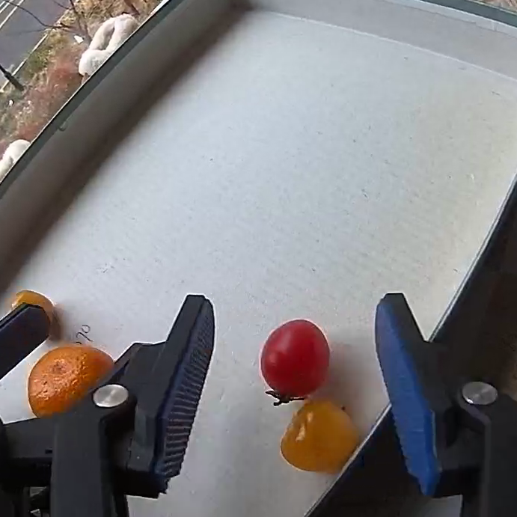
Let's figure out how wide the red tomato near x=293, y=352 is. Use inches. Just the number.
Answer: 0.9
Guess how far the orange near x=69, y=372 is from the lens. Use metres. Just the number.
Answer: 0.140
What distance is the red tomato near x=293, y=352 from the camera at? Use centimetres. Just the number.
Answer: 13.0
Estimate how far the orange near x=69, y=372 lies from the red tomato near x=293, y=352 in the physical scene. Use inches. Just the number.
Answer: 3.2
